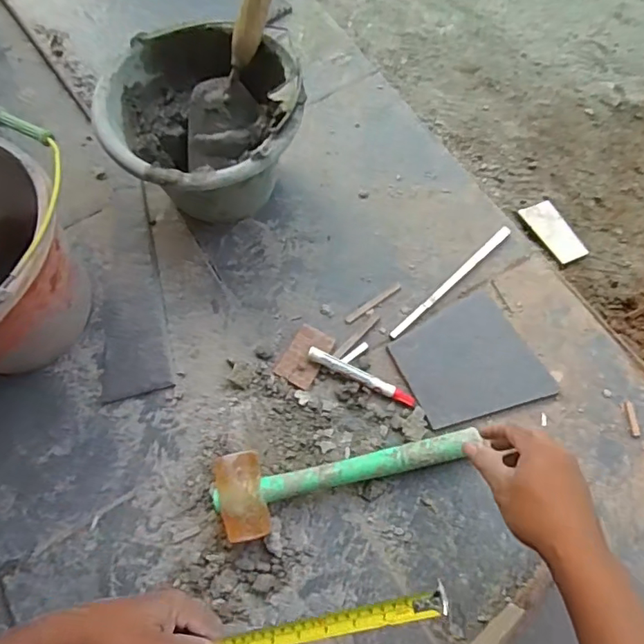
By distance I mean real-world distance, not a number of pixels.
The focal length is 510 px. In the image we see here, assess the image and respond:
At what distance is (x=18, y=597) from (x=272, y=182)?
2.071ft

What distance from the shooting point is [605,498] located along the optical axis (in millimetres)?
594

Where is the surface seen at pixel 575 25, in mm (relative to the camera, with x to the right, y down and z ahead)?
(507, -594, 1032)

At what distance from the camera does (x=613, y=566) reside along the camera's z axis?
351mm

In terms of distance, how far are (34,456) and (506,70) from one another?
0.980 meters

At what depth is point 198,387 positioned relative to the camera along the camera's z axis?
0.655 meters

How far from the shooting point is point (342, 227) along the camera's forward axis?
29.11 inches

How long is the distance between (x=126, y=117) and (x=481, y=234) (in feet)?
1.662

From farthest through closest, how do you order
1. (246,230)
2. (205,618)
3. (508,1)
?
1. (508,1)
2. (246,230)
3. (205,618)

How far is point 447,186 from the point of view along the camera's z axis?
0.757m

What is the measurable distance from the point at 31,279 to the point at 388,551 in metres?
0.487

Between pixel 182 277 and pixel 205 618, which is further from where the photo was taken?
pixel 182 277

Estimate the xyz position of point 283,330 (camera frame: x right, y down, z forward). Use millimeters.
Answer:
(-52, 12, 680)

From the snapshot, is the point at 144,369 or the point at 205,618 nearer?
the point at 205,618

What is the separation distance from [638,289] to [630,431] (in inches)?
9.44

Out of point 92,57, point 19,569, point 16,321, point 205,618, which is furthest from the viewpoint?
point 92,57

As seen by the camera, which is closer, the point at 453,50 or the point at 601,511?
the point at 601,511

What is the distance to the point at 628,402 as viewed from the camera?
2.072 feet

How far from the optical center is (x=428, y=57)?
0.911 metres

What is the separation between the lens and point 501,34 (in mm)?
979

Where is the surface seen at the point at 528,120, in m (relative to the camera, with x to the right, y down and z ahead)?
(0.352, -0.343, 0.876)

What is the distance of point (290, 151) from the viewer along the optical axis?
31.43 inches

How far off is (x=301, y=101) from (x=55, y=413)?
0.501 meters
